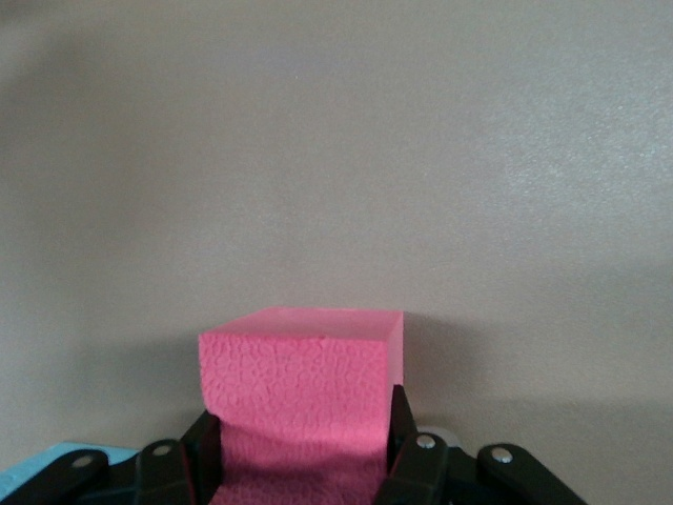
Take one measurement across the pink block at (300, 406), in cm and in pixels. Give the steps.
Actual span ≈ 5.5 cm
Edges: (206, 406), (389, 406)
Span in the image = 389 - 206 = 183 px
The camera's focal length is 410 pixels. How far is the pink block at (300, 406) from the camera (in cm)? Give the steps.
Depth = focal length × actual span / span in the image = 410 × 5.5 / 183 = 12.3 cm
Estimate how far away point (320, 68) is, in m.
0.18
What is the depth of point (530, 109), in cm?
15.9
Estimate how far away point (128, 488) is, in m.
0.10
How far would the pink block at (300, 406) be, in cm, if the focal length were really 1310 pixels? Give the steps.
Depth = focal length × actual span / span in the image = 1310 × 5.5 / 183 = 39.4 cm
